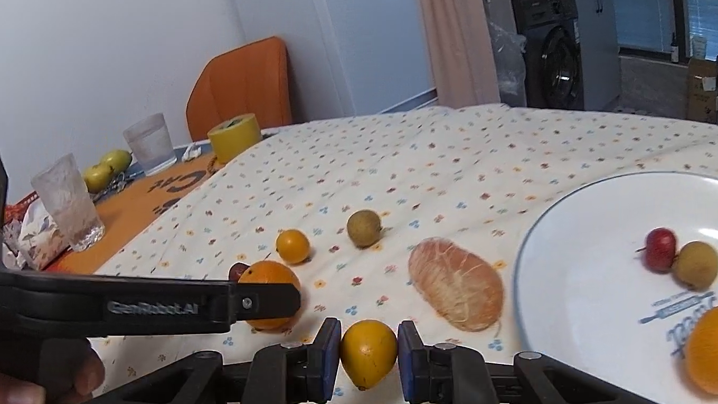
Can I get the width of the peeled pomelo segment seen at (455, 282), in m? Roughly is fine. That'd be about 0.04 m.
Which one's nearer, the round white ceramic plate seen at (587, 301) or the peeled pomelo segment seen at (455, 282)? It's the round white ceramic plate.
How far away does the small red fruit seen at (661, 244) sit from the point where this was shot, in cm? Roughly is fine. Its depth is about 18 cm.
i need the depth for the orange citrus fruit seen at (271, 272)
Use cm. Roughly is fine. I'd say 22 cm.
